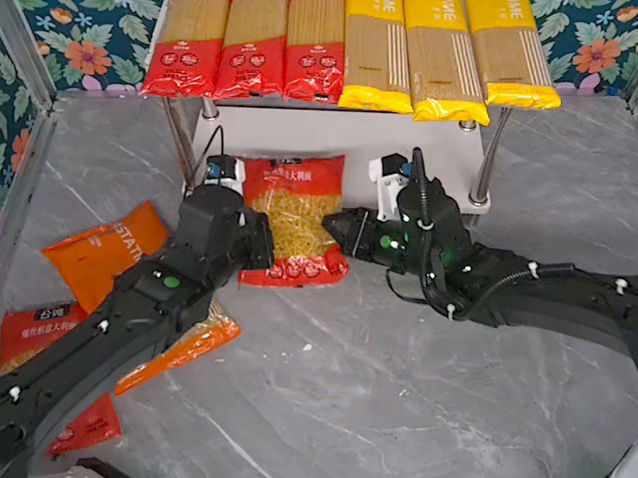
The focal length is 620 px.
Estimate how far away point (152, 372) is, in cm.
86.8
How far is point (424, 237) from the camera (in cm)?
69.0
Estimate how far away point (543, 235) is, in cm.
105.9
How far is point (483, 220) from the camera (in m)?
1.050
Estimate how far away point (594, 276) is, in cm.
56.5
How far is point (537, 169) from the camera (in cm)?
111.8
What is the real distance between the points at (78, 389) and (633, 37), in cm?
111.5
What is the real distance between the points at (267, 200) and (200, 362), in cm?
25.9
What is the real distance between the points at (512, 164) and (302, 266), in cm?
49.1
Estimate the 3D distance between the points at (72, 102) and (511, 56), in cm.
86.9
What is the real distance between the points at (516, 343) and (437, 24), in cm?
48.3
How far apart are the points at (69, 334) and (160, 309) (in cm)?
8.5
